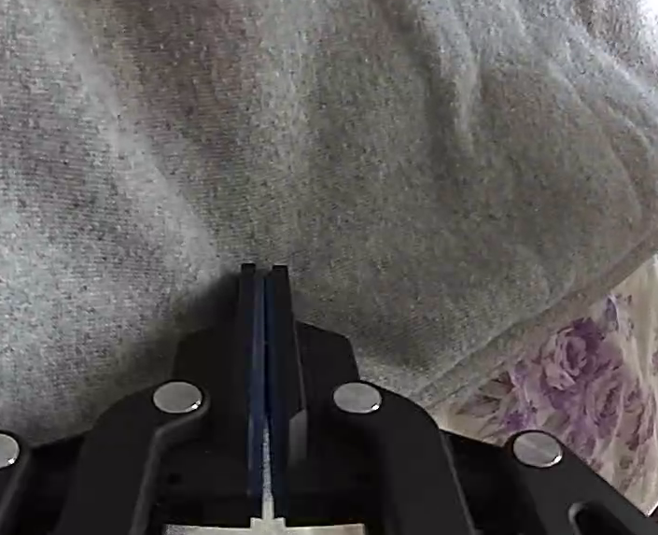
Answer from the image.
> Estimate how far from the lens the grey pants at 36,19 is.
approximately 7.7cm
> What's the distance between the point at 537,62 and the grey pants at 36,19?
approximately 12.3cm
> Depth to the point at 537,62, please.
approximately 14.1cm
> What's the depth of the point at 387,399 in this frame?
approximately 8.2cm
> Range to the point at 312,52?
approximately 11.3cm
